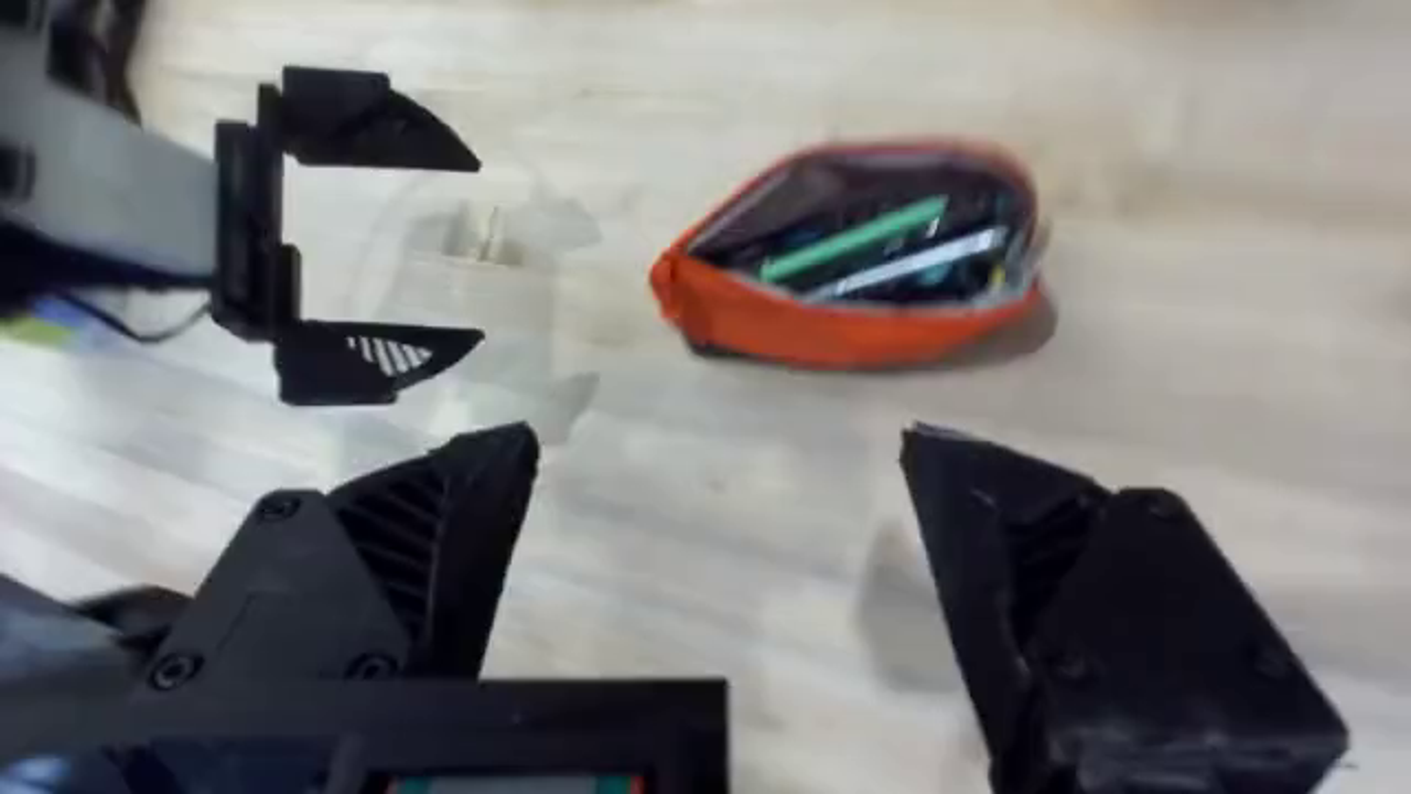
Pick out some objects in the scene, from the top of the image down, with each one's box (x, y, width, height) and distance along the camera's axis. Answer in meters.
1. orange pencil case: [650, 141, 388, 227]; 0.458 m
2. green pen: [761, 196, 187, 86]; 0.453 m
3. white pen: [805, 227, 203, 73]; 0.448 m

